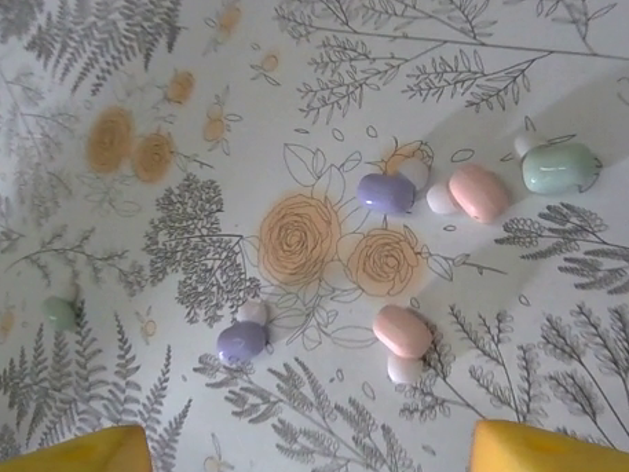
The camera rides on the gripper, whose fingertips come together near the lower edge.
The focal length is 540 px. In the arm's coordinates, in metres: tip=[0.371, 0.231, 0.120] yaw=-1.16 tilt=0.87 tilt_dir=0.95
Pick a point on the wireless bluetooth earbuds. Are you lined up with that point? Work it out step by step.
Wireless bluetooth earbuds: pixel (401, 330)
Where the gripper would land if lowered straight down: (469, 421)
Offset right in the picture ≈ -0.016 m
Offset up in the picture ≈ 0.030 m
Picture right, in the arm's axes = (cos(yaw), sin(yaw)) = (cos(-1.16), sin(-1.16)) = (0.399, -0.917)
Picture up, in the arm's axes = (-sin(yaw), cos(yaw)) = (0.917, 0.399)
Move = offset right · picture right + offset up · picture up = -0.016 · (0.399, -0.917) + 0.030 · (0.917, 0.399) = (0.021, 0.027) m
Goal = tip + move = (0.371, 0.231) + (0.021, 0.027) = (0.392, 0.258) m
Distance to move = √(0.021² + 0.027²) = 0.034 m
Lined up (within 0.02 m)? 0.034 ≥ 0.02, so no
